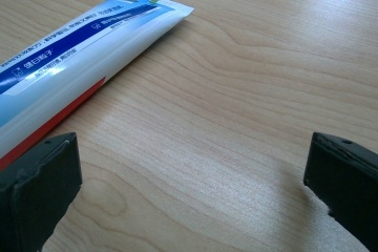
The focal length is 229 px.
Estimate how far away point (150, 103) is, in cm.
13.1
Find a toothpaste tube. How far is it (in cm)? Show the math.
Location: (55, 67)
Edge pixels: (25, 49), (74, 109)
Size in pixels = sqrt((74 - 25)^2 + (109 - 49)^2) = 77 px
True size ≈ 3.8 cm
Distance from the camera = focal length * true size / size in pixels = 229 * 3.8 / 77 = 11.3 cm
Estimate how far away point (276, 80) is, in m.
0.132
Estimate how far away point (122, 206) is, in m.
0.105
